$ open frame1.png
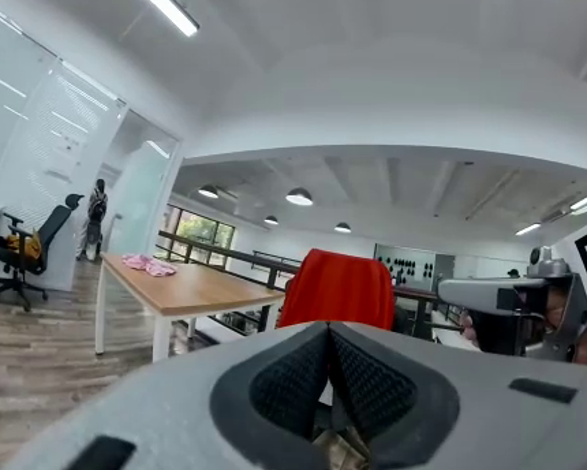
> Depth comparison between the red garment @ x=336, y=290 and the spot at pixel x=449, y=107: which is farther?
The spot at pixel x=449, y=107
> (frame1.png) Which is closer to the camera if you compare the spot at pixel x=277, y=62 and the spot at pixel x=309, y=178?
The spot at pixel x=277, y=62
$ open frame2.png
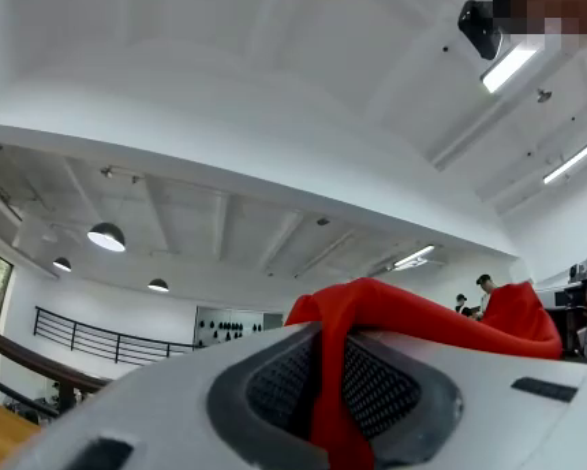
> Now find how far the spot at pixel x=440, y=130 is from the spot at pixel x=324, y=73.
Approximately 1.99m
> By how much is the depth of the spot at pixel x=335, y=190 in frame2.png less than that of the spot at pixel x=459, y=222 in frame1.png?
4.42m
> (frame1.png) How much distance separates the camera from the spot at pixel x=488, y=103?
Approximately 1.21m
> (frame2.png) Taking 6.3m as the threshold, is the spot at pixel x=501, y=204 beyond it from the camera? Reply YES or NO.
NO
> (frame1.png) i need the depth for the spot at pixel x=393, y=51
Approximately 1.82m
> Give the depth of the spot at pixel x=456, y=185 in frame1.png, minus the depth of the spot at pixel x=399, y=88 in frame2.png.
2.41m
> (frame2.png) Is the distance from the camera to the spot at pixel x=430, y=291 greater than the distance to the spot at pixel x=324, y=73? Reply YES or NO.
YES
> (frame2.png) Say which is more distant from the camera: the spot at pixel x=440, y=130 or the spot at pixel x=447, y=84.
The spot at pixel x=440, y=130
